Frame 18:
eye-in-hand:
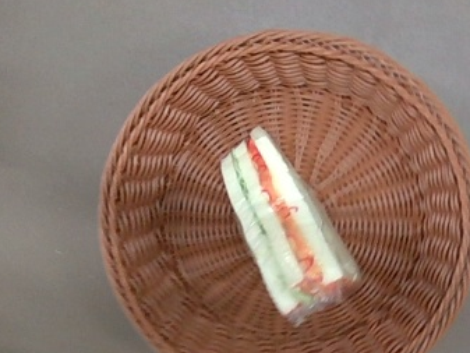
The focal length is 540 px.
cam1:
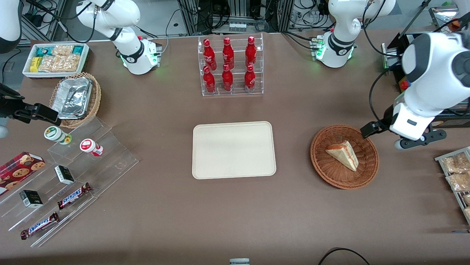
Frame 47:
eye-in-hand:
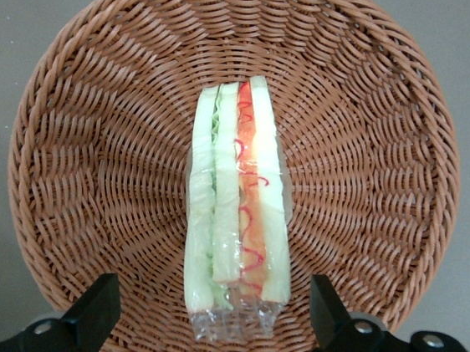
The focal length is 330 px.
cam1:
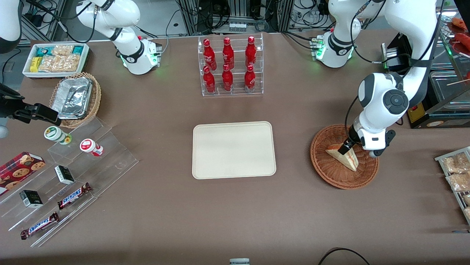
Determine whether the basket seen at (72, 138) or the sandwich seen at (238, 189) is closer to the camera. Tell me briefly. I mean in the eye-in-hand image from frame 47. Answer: the sandwich
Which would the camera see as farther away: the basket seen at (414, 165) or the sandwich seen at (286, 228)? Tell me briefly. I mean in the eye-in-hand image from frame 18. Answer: The farther one is the basket.
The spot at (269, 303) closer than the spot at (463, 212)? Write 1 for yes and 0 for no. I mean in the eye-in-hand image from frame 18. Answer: 0
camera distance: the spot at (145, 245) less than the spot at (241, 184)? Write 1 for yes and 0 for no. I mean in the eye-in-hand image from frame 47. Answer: 0
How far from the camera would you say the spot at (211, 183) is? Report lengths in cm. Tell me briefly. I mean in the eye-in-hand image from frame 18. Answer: Roughly 45.7 cm.
